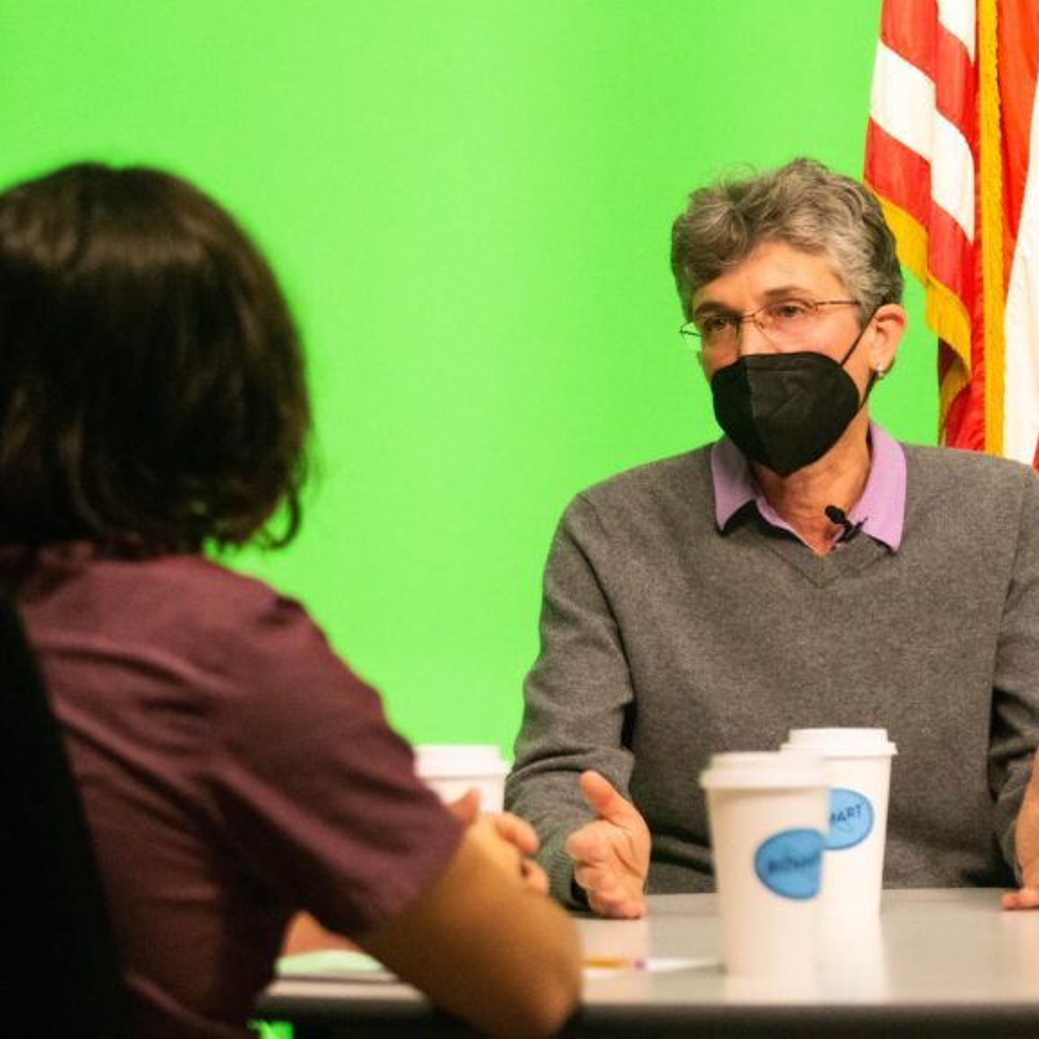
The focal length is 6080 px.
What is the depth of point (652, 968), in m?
4.687
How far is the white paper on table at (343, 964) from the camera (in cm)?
471.4
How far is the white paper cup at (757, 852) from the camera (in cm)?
464.7
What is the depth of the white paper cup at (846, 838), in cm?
496.9
